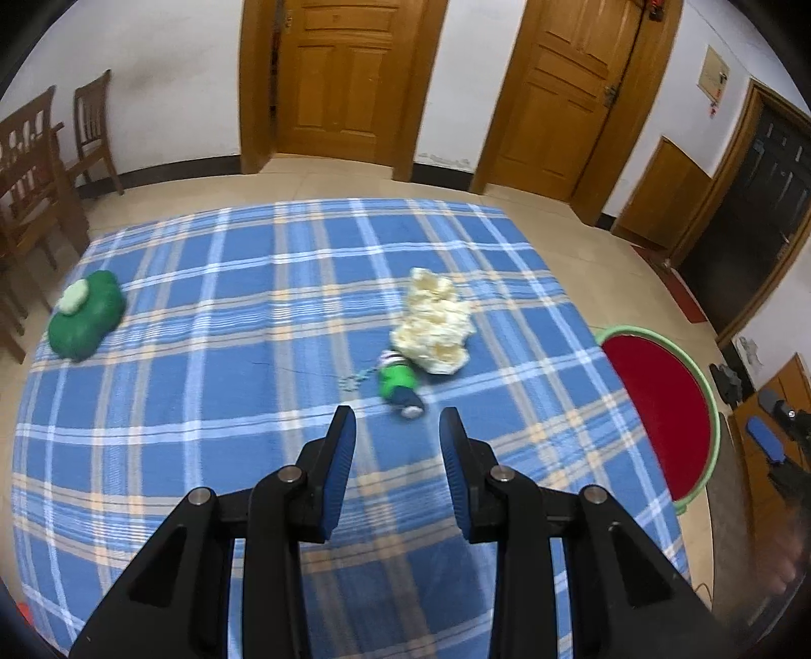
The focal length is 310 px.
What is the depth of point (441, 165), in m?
1.553
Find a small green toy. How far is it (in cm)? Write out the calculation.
Position in the image: (398, 380)
Edge pixels: (387, 350), (408, 419)
Span in pixels = sqrt((408 - 387)^2 + (419 - 350)^2) = 72 px
True span ≈ 4.4 cm
Distance = focal length * true span / span in pixels = 310 * 4.4 / 72 = 18.9 cm
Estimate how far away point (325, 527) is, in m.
0.065
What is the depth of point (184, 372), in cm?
17.7
